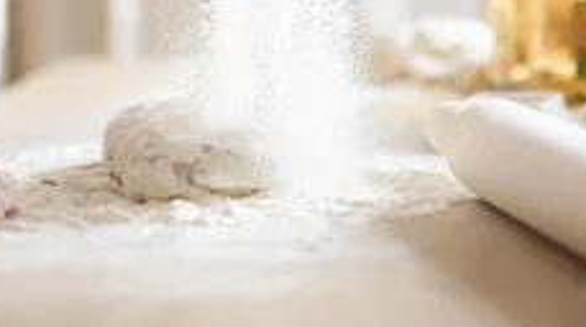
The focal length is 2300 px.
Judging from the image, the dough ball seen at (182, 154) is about 0.10 m long.
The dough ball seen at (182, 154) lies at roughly 1.27 m from the camera.
